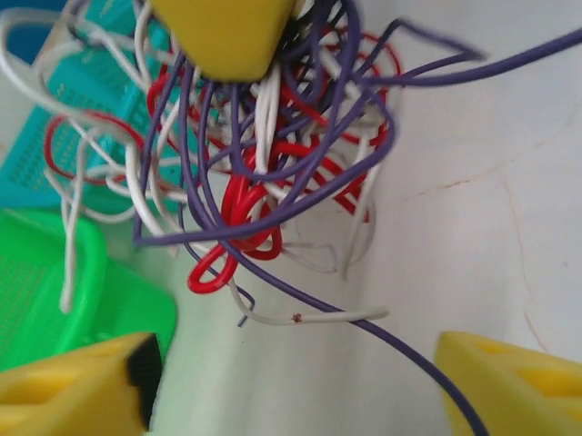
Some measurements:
closest to lens, the green basket seen at <119, 310> or the teal basket seen at <36, 173> ... green basket
front-most of the surface at <466, 16>, the surface at <13, 189> ... surface at <466, 16>
range to the surface at <103, 361> (mm) ... 75
the surface at <104, 274> camera range (mm) ... 225
more distant of the surface at <506, 257> / the surface at <451, 149> ... surface at <451, 149>
